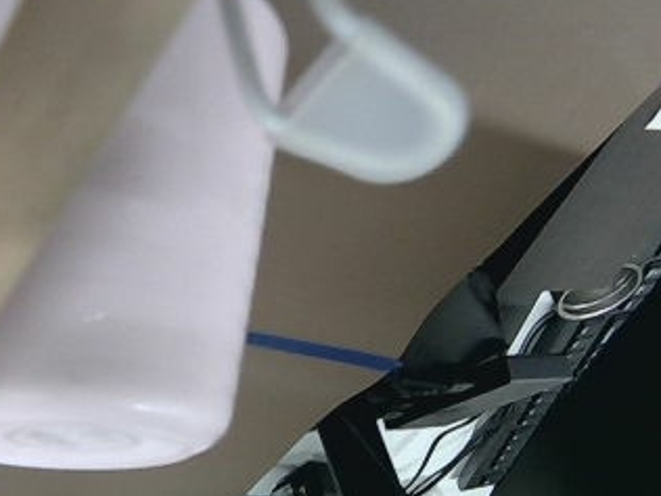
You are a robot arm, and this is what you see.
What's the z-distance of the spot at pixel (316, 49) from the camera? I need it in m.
approximately 0.329 m
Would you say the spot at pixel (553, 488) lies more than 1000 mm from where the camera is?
no
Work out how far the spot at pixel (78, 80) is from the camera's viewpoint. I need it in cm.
approximately 8.8 cm
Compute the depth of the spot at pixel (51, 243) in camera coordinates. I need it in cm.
approximately 15.3 cm
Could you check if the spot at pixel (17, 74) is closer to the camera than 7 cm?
no
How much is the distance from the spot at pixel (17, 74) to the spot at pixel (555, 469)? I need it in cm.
approximately 51.5 cm
